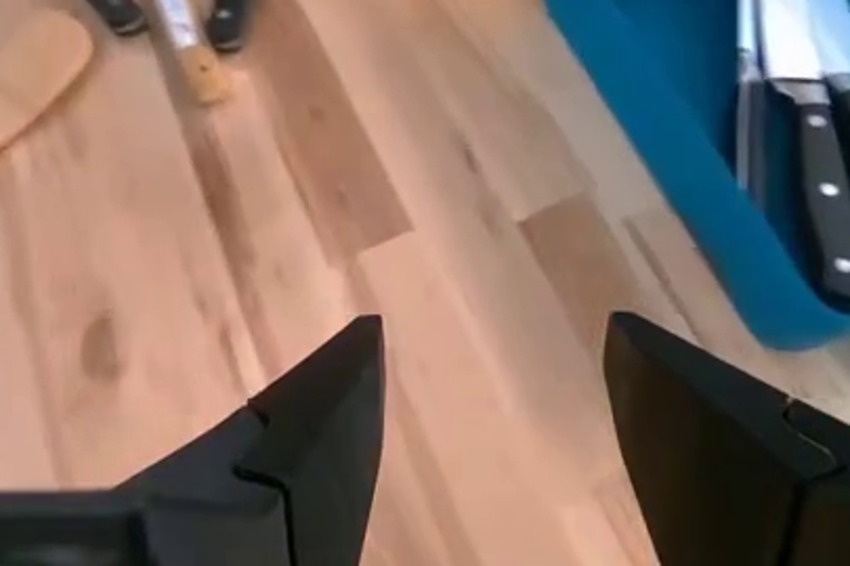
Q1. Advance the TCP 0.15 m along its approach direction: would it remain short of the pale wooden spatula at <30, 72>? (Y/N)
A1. Y

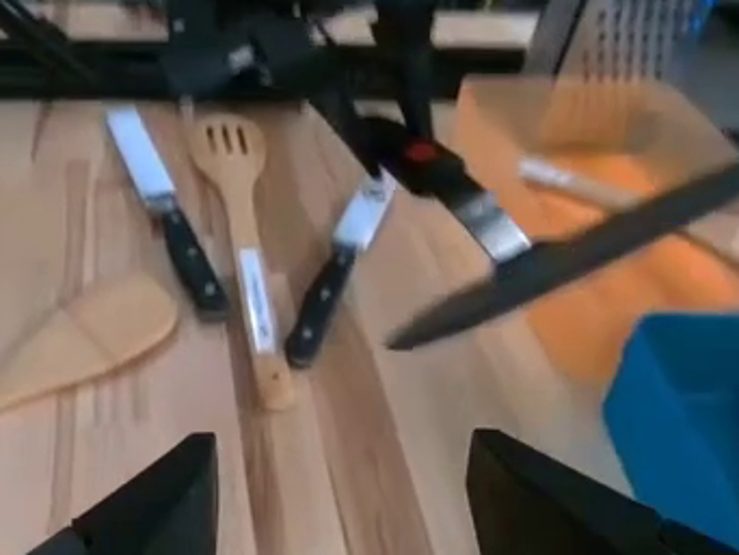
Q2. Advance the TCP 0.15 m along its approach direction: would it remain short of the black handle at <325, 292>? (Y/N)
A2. Y

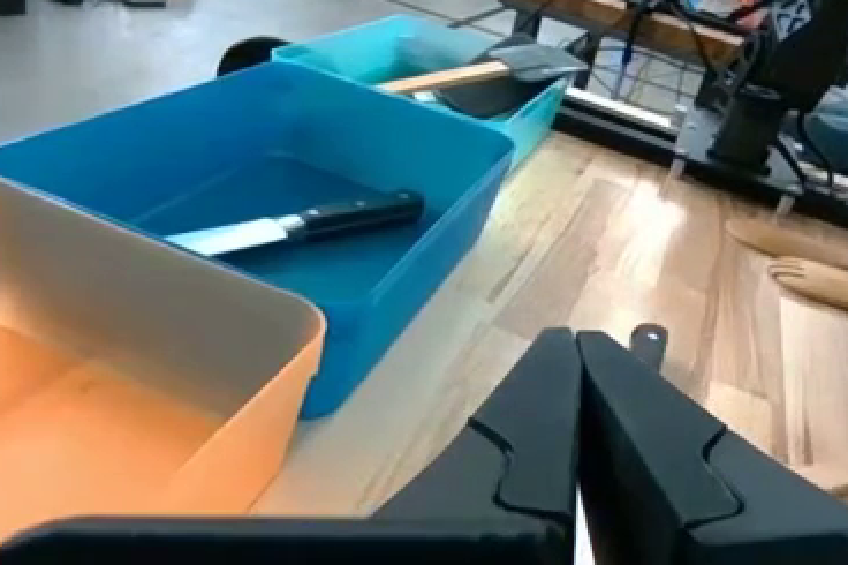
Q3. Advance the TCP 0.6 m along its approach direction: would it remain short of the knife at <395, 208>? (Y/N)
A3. N

